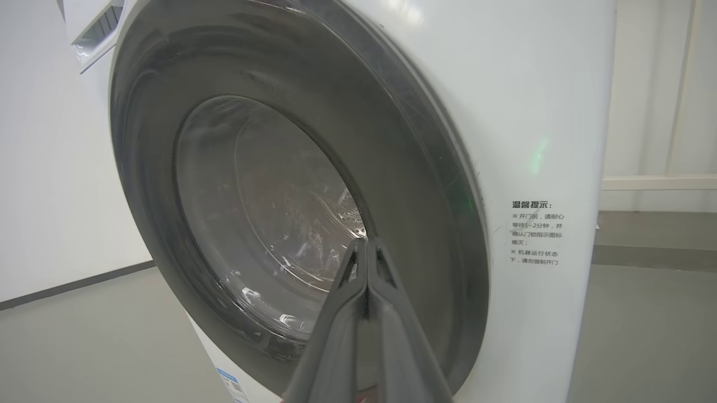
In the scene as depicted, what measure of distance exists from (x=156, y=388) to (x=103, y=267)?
1.234m

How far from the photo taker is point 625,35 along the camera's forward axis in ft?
2.383

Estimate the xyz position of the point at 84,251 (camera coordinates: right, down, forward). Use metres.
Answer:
(-1.524, 0.152, 1.486)

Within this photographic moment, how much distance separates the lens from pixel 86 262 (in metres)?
1.507

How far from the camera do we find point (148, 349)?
0.896 meters

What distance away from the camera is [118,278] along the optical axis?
1560 mm

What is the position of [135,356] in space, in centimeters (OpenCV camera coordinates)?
(-72.4, 43.6, 87.1)

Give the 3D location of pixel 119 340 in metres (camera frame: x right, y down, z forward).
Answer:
(-0.874, 0.428, 0.978)

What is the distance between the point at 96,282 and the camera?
155.0 centimetres

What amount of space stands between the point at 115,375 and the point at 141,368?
7.5 centimetres

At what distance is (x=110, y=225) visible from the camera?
1.461 meters

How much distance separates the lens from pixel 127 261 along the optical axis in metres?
1.559

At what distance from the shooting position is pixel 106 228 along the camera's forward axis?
4.815 feet

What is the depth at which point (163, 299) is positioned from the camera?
119.0 cm
